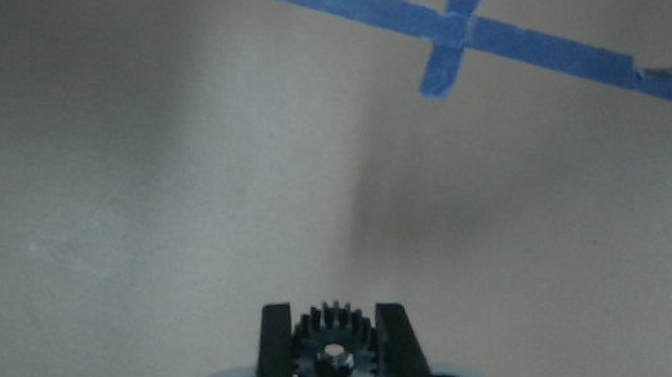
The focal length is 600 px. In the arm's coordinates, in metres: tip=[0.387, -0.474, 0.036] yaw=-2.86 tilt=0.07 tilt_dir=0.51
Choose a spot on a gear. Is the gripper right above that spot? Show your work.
Gear: pixel (335, 358)
Where the gripper would land: (332, 342)
Error right in the image ≈ 0.001 m
Error up in the image ≈ 0.000 m
Image right, in the arm's axes = (cos(yaw), sin(yaw)) = (cos(-2.86), sin(-2.86)) = (-0.961, -0.278)
Image up, in the arm's axes = (-sin(yaw), cos(yaw)) = (0.278, -0.961)
Move = error right × image right + error up × image up = 0.001 × (-0.961, -0.278) + 0.000 × (0.278, -0.961) = (-0.001, 0.000) m
Goal = tip + move = (0.387, -0.474) + (-0.001, 0.000) = (0.386, -0.474) m
Length of the move = √((-0.001)² + 0.000²) = 0.001 m
Lined up (within 0.02 m)? 0.001 < 0.02, so yes
